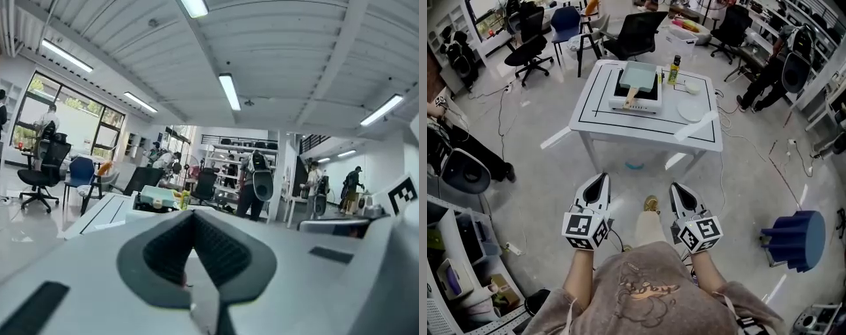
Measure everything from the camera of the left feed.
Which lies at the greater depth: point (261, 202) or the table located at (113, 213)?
point (261, 202)
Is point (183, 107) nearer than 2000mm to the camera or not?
no
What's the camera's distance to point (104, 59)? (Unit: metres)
1.490m
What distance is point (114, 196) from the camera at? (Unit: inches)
29.2in
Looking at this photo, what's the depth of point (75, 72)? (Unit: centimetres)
188.3cm
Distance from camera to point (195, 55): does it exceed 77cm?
yes
